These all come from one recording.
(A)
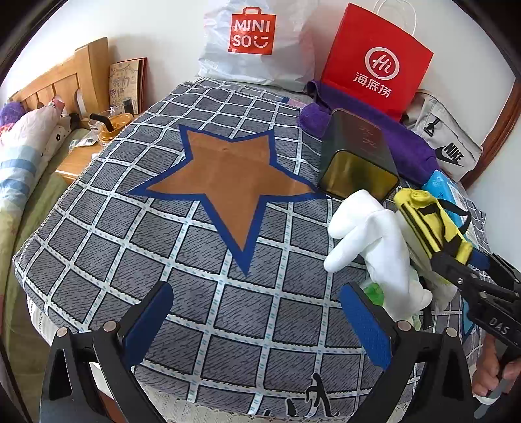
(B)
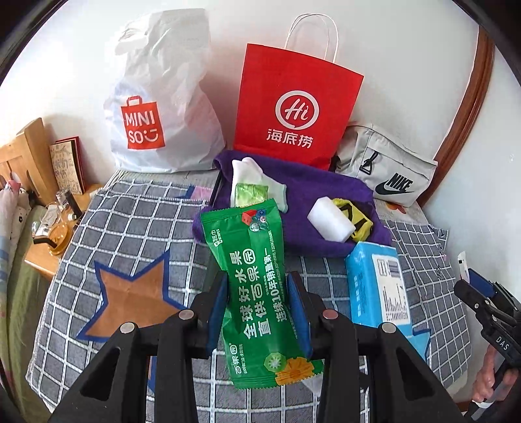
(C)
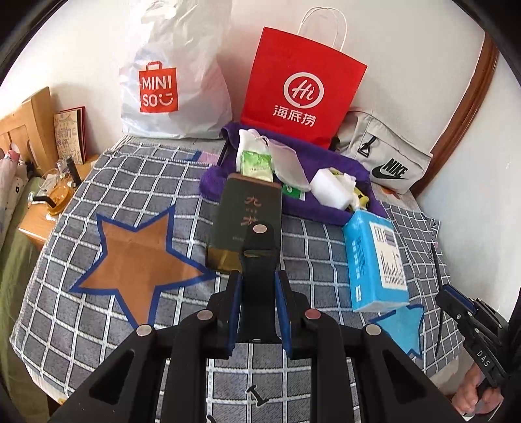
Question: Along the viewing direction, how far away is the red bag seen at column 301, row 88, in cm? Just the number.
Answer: 33.7

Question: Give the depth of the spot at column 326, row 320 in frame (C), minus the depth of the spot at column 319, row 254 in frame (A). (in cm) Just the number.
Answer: -9.8

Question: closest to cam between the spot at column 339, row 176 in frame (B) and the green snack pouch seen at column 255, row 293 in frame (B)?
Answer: green snack pouch seen at column 255, row 293 in frame (B)

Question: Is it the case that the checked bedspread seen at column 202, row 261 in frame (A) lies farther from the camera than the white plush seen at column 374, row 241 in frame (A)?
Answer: Yes.

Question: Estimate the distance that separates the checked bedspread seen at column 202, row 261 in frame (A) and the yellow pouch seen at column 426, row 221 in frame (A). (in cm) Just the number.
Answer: 20.5

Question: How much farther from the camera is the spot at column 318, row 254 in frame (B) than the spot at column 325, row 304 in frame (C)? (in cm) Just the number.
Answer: 5.8

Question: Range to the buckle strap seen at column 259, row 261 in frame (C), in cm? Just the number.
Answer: 13.1

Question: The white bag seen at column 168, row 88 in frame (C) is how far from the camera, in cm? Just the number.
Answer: 26.1

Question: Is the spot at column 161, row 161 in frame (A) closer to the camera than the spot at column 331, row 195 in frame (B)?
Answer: Yes.

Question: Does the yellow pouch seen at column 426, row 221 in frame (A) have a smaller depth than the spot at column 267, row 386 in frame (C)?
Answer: Yes.

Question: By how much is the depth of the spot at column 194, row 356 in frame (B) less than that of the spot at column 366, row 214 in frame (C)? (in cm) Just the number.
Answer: 23.6

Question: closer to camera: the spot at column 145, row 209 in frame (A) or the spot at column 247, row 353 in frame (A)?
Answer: spot at column 247, row 353 in frame (A)

